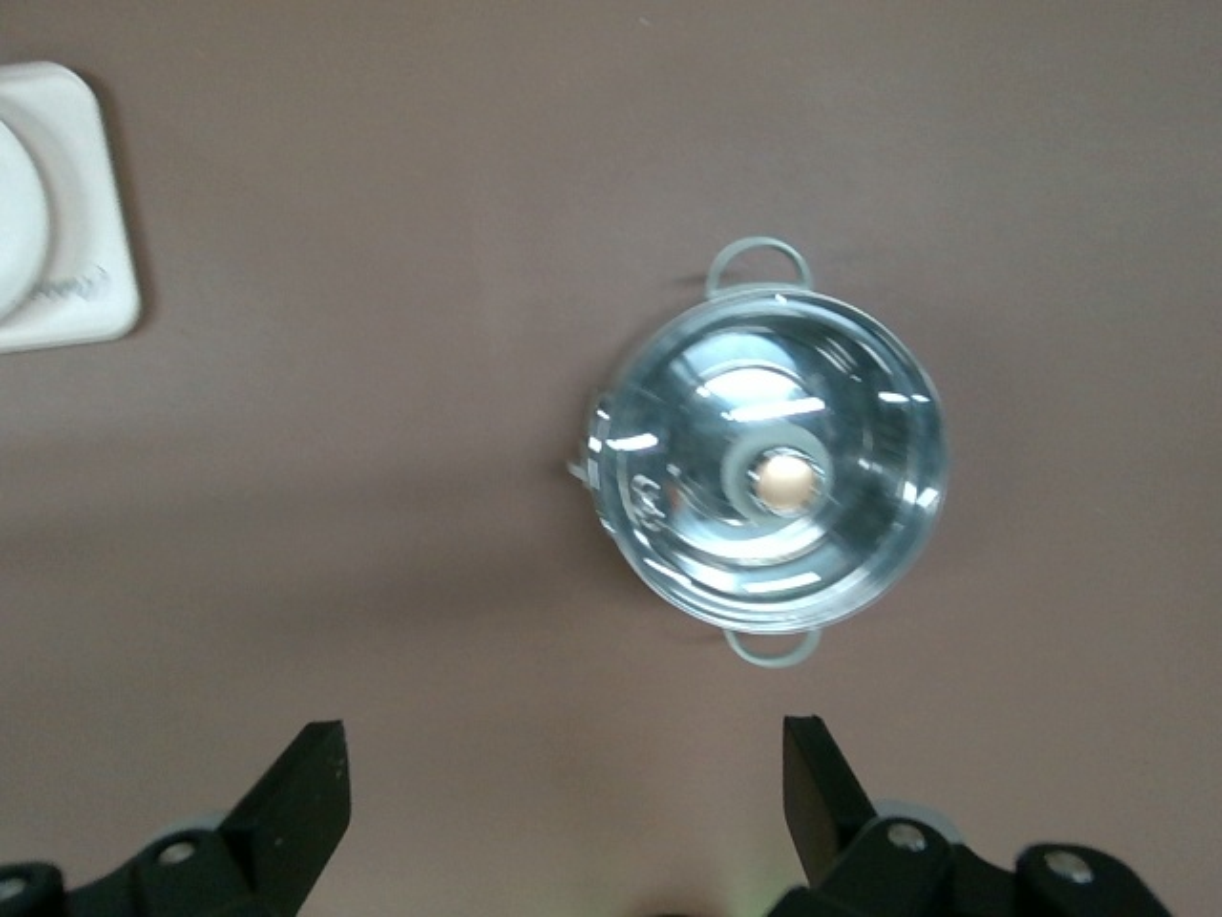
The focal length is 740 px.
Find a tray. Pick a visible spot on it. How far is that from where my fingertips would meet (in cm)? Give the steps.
Where the fingertips would meet: at (567, 730), depth ≈ 16.4 cm
Tray: at (69, 287), depth ≈ 63.2 cm
Forward = object depth − fingertip depth = 63.2 − 16.4 = 46.8 cm
Right of the fingertips ≈ -46.1 cm
Down from the fingertips ≈ -21.0 cm
Total distance = √(forward² + right² + down²) = √(46.8² + (-46.1)² + (-21.0)²) = 69.0 cm
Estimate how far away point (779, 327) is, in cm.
54.6
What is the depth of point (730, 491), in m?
0.483
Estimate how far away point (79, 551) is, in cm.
67.3
